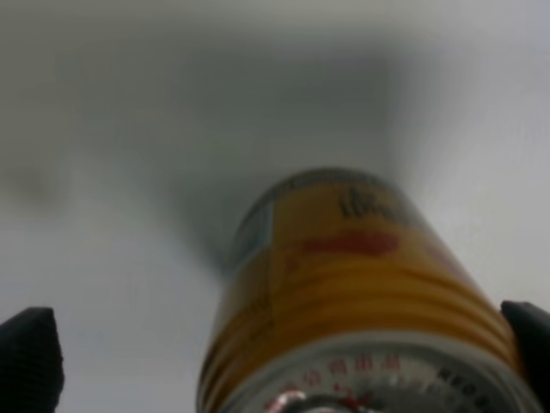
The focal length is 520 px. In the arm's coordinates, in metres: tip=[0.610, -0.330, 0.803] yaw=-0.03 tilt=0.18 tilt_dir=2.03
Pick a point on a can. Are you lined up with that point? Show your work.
Can: at (342, 346)
Where the gripper would land: (292, 260)
Offset right in the picture ~ 0.009 m
Offset up in the picture ~ 0.017 m, ignoring height (the point only appears below the landing spot because of the viewpoint)
Picture right, in the arm's axes = (cos(yaw), sin(yaw)) = (cos(-0.03), sin(-0.03)) = (1.000, -0.030)
Picture up, in the arm's axes = (-sin(yaw), cos(yaw)) = (0.030, 1.000)
Move = offset right * picture right + offset up * picture up = 0.009 * (1.000, -0.030) + 0.017 * (0.030, 1.000) = (0.010, 0.017) m
New position = tip + move = (0.610, -0.330) + (0.010, 0.017) = (0.620, -0.313) m
Distance to move = sqrt(0.010**2 + 0.017**2) = 0.01972 m
Lined up (within 0.02 m)? 0.01972 < 0.02, so yes
